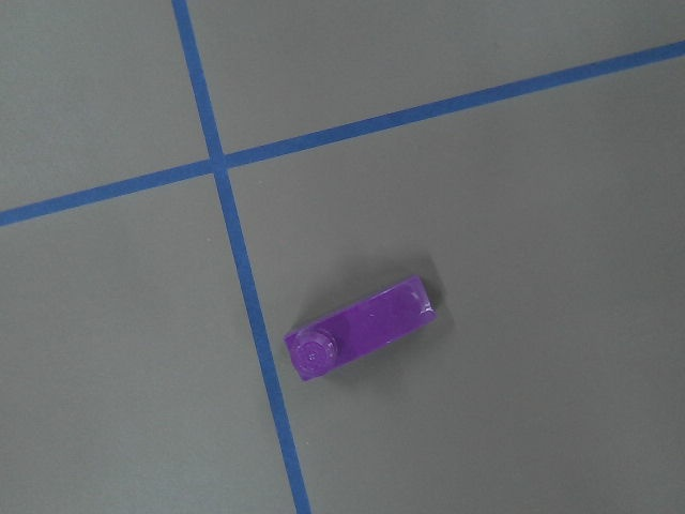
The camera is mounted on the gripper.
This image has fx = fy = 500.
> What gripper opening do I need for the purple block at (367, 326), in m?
About 0.030 metres.
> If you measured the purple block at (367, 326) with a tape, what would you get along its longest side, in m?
About 0.094 metres.
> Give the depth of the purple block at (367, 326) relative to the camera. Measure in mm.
About 301 millimetres.
